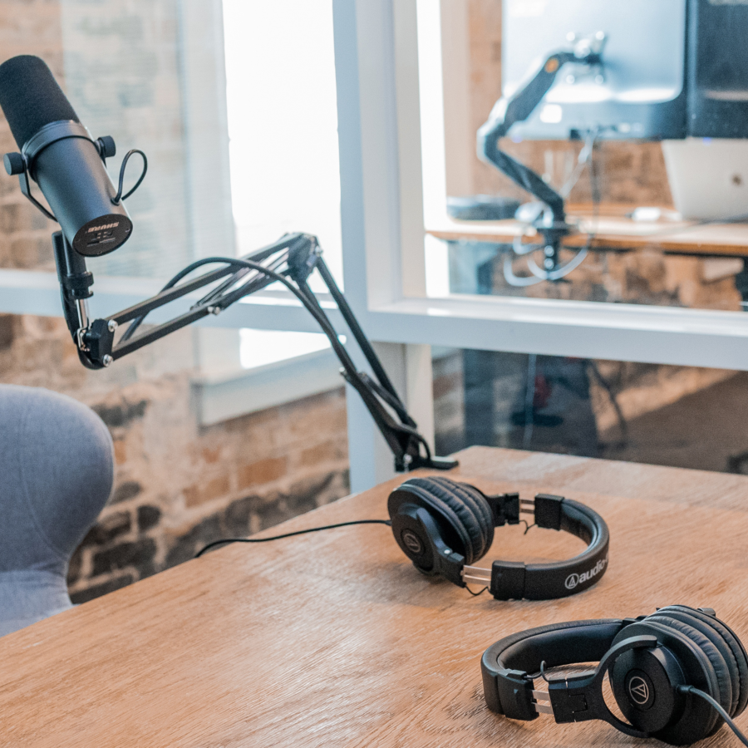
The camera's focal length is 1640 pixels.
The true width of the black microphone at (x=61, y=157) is 0.07 m.
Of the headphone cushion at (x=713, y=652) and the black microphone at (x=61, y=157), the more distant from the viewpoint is the black microphone.
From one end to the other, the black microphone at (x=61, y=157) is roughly 0.17 m.
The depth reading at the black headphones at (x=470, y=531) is 1.37 m.
